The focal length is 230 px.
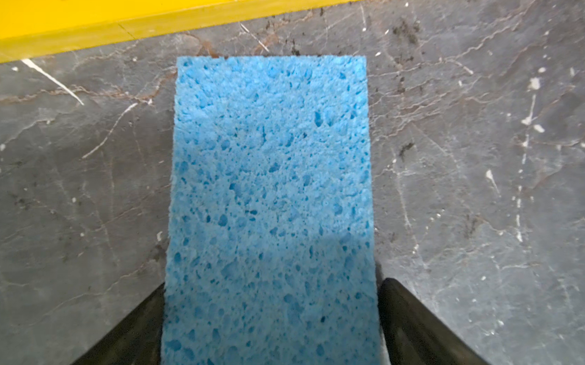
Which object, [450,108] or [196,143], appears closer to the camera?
[196,143]

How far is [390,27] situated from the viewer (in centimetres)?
10.6

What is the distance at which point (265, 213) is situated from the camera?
8.5 cm

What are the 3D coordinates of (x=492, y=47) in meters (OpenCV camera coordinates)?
(0.091, -0.058, 0.108)

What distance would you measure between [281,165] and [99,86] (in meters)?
0.090

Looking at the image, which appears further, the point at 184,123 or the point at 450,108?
the point at 450,108

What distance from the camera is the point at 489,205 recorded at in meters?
0.104

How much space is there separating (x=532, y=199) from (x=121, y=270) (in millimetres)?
173

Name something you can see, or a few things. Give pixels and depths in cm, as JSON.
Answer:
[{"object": "blue sponge", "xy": [271, 184], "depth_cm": 8.6}]

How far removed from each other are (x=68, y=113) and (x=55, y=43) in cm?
2.9

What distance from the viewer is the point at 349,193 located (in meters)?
0.088

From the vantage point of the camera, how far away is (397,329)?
8.9 centimetres

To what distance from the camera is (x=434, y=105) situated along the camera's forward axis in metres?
0.105

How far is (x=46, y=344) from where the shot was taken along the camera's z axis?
9.0 cm

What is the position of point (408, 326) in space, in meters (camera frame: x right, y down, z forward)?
(0.037, 0.043, 0.081)

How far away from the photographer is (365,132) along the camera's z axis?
0.090 m

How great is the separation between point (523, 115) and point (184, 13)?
0.154m
